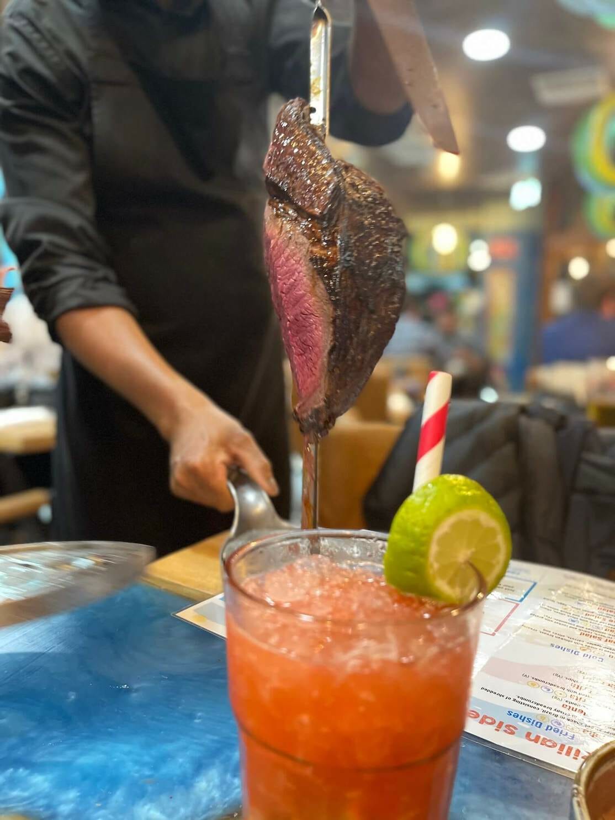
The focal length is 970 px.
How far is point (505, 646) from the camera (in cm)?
43.3
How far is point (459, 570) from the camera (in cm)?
33.0
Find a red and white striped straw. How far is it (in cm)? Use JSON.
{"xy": [433, 428], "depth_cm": 37.1}
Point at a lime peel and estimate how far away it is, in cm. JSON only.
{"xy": [448, 539], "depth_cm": 32.7}
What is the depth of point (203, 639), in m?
0.433
